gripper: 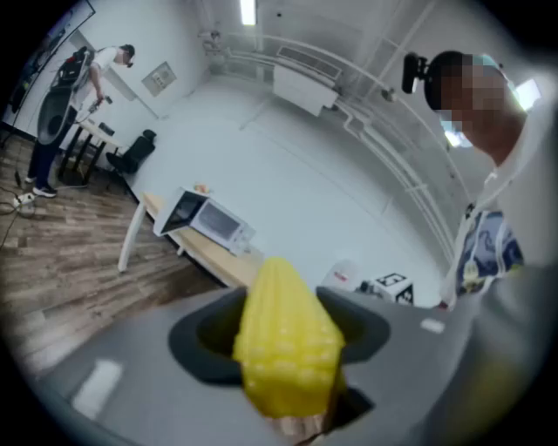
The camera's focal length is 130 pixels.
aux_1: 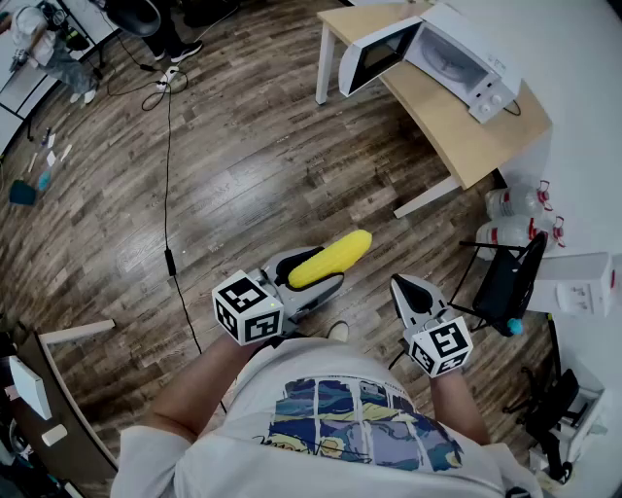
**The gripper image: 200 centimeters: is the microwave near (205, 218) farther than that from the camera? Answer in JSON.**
{"result": false}

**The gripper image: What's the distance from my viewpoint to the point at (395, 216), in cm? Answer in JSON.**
{"result_cm": 183}

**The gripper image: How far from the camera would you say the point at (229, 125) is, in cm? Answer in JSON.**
{"result_cm": 171}

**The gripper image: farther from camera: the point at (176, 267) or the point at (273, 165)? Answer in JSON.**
{"result": "point at (273, 165)"}

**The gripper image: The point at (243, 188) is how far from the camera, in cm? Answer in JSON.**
{"result_cm": 168}

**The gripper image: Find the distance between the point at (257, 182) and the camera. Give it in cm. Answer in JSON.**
{"result_cm": 170}

